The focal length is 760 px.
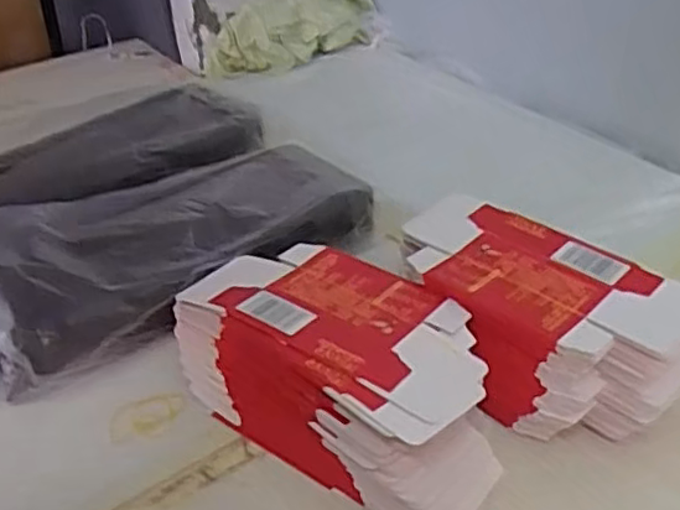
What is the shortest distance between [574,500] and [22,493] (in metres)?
0.314

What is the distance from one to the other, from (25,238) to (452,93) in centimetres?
49.7

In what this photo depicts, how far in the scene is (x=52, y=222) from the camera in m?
0.523

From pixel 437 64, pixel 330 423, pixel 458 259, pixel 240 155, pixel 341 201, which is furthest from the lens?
pixel 437 64

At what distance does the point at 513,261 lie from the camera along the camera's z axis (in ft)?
1.660

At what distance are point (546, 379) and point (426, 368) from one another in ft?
0.250

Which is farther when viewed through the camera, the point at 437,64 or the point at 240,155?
the point at 437,64

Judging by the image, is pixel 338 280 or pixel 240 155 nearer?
pixel 338 280

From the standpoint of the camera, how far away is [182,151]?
653 mm

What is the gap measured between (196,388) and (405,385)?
151 mm

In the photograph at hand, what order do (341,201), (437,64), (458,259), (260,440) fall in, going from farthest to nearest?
(437,64), (341,201), (458,259), (260,440)

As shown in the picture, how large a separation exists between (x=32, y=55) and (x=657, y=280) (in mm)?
877

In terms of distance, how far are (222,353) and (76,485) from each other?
114mm

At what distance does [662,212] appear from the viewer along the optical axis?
67.2 cm

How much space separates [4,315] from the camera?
0.462 m

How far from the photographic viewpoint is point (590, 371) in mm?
445

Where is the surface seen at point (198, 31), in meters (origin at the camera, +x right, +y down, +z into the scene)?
(-0.167, -0.265, 0.903)

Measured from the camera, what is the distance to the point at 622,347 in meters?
0.452

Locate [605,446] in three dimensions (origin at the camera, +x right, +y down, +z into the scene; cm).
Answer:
(15.8, 11.4, 45.7)

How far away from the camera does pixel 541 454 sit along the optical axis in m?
0.455

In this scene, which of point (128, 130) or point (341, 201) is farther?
point (128, 130)

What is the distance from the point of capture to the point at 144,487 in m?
0.442

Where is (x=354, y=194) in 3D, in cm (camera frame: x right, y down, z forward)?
(1.2, -4.7, 59.5)
